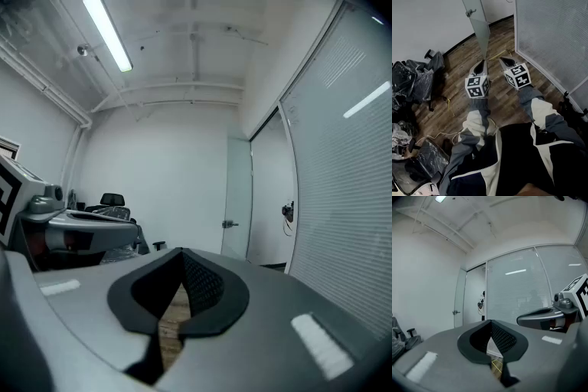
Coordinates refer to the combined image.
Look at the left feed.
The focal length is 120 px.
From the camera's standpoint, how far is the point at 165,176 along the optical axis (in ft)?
6.247

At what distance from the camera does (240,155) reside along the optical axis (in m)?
1.650

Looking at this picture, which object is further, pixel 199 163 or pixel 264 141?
pixel 199 163

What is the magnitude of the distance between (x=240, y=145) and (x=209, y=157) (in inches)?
21.82

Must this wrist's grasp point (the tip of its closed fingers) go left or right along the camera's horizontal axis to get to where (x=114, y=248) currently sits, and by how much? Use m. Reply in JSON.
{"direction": "left", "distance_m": 0.077}

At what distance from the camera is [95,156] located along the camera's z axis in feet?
6.232

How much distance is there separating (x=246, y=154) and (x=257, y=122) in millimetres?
506

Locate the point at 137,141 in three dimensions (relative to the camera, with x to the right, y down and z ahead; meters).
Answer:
(-1.130, -1.063, 1.951)

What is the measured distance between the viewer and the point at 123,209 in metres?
1.367

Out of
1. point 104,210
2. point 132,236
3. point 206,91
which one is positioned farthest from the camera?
point 206,91

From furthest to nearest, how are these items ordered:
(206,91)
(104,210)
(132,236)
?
(206,91) > (104,210) > (132,236)

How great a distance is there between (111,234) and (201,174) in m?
1.877

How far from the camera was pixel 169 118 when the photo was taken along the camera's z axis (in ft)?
6.619

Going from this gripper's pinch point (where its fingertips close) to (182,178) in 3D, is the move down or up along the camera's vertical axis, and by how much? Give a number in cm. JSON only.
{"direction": "up", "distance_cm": 34.2}

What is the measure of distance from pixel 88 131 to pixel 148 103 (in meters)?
1.621

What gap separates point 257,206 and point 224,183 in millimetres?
657

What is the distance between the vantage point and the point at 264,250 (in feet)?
3.929

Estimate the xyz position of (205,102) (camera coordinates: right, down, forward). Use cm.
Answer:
(24.0, -193.9, 202.4)

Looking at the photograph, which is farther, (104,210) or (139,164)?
(139,164)

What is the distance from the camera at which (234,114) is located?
6.770ft

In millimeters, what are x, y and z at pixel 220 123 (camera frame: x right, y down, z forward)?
(498, -1431, 2035)

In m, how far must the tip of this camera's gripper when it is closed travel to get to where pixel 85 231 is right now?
0.093

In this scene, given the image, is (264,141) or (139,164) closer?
(264,141)

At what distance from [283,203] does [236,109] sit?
2.208 metres

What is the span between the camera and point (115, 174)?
73.96 inches

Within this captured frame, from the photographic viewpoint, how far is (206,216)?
1.870 meters

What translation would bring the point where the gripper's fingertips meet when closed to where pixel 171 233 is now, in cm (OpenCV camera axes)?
(-38.6, 56.6, 171.7)
